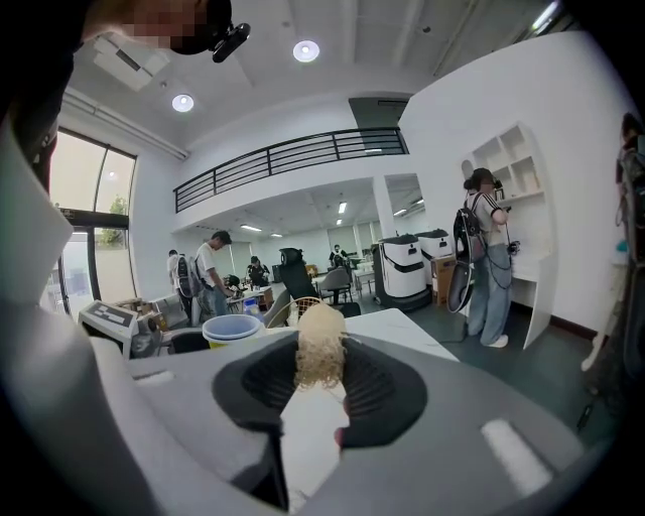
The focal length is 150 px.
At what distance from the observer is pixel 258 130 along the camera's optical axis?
2964 millimetres

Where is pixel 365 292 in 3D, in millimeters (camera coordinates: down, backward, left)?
(752, -3125, -885)

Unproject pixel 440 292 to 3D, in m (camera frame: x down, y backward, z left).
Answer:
(0.485, -1.758, -1.606)

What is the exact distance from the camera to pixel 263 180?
282.8cm

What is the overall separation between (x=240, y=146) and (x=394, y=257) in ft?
13.844

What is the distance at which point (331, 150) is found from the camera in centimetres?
294.6

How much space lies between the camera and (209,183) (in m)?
3.050

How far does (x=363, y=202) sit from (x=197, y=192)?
492.8 centimetres

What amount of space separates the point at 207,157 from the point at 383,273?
5.043 metres

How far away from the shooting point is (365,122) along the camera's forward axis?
11.983ft

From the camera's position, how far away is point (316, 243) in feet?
19.383

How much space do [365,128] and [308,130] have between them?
131.6cm

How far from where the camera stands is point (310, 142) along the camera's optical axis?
2948mm

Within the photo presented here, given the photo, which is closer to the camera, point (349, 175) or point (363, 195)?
point (349, 175)

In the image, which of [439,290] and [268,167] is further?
[268,167]

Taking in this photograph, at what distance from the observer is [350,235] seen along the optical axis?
19.513 feet

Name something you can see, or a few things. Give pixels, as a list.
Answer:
- brush (319, 348)
